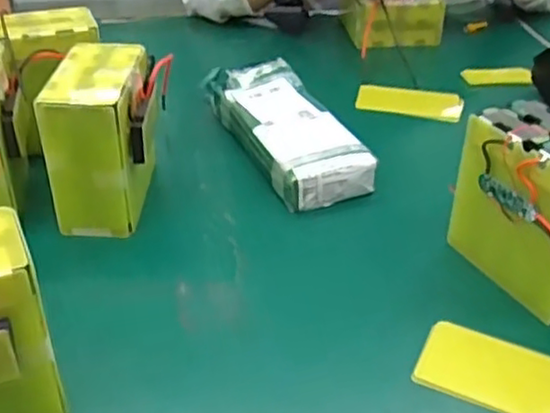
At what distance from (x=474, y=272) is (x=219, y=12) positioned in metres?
0.680

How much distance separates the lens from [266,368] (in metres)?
0.521

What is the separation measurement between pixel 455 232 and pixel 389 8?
494 mm

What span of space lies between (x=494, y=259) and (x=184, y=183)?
1.120 ft

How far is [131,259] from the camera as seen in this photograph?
641 mm

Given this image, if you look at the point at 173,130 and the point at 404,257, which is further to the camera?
the point at 173,130

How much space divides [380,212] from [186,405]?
0.316 metres

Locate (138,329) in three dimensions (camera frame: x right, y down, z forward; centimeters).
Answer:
(-11.4, 10.2, 56.2)

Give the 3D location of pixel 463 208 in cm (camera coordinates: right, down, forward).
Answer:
(17.4, 0.2, 61.6)

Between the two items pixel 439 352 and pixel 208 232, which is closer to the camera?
pixel 439 352

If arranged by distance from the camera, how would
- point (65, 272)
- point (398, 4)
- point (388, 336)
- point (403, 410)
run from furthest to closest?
1. point (398, 4)
2. point (65, 272)
3. point (388, 336)
4. point (403, 410)

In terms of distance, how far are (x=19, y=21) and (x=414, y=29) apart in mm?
583

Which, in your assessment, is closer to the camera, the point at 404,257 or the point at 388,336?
the point at 388,336

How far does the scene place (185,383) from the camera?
51.3 centimetres

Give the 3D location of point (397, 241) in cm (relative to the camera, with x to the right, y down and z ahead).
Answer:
(12.2, 3.5, 67.0)

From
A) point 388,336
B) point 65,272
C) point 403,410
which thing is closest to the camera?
point 403,410

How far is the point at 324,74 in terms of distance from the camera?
39.12 inches

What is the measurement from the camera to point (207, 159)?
78.7 cm

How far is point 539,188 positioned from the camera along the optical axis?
1.734ft

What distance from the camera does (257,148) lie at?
2.472ft

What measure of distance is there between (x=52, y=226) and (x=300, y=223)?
0.809 feet

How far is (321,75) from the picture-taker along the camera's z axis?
0.989 meters

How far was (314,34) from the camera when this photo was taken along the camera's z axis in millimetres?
1141
